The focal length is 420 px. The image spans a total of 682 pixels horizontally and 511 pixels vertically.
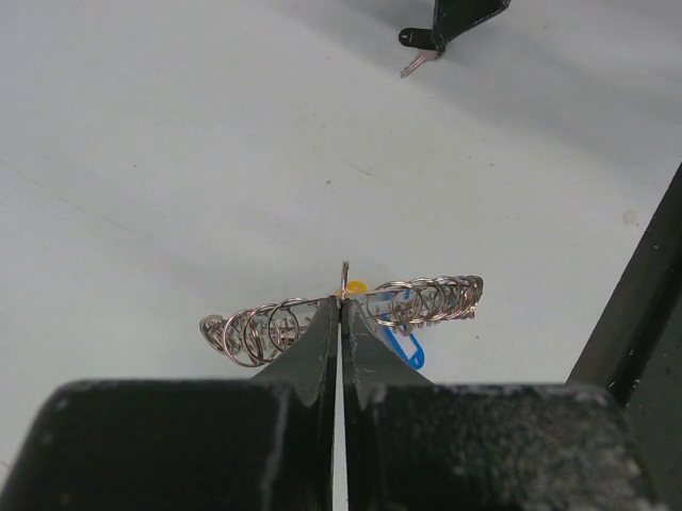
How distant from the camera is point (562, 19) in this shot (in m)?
0.40

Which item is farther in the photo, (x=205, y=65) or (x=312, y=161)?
(x=205, y=65)

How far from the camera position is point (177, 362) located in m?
0.33

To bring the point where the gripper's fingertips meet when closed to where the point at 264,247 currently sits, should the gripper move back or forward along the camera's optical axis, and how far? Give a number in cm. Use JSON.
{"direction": "forward", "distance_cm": 20.3}

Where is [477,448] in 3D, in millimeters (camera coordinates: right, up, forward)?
(10, -15, 32)

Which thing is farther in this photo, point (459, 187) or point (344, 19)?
point (344, 19)

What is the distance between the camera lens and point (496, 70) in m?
0.39

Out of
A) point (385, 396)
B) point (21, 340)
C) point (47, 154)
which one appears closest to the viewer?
point (385, 396)

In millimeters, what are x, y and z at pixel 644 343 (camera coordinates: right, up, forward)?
(233, -66, 321)

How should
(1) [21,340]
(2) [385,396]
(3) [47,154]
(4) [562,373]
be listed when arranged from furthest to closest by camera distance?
(3) [47,154] > (1) [21,340] > (4) [562,373] > (2) [385,396]

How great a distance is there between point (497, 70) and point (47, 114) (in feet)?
1.43

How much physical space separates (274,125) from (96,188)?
0.17m

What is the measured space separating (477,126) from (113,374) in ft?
1.23

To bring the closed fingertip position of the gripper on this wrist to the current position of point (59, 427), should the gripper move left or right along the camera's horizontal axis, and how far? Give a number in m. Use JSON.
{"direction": "left", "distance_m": 0.021}

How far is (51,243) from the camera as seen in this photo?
1.189ft

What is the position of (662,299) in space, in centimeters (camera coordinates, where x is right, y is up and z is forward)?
(25.4, -3.3, 32.9)

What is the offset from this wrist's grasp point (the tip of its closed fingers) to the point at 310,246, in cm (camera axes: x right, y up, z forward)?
(-2.7, 2.8, 20.2)

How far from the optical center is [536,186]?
0.36 m

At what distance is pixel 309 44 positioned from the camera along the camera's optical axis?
0.41 m

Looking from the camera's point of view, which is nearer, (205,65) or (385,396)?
(385,396)

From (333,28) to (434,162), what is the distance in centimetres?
17.9

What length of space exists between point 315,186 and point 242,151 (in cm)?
7.8

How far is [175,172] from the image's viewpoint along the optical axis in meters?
0.38

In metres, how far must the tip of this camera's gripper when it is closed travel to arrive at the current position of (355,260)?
0.20

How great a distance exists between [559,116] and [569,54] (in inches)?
2.76

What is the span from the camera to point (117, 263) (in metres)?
0.35

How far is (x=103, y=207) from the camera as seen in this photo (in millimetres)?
370
